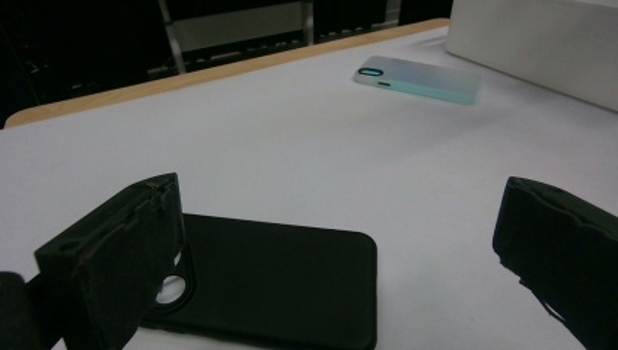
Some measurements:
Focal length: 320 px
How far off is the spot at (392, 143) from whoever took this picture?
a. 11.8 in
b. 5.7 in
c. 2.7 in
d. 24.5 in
a. 11.8 in
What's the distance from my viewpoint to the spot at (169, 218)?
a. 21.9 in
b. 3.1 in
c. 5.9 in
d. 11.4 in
b. 3.1 in
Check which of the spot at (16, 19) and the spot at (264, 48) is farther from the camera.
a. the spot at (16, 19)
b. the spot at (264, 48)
b. the spot at (264, 48)
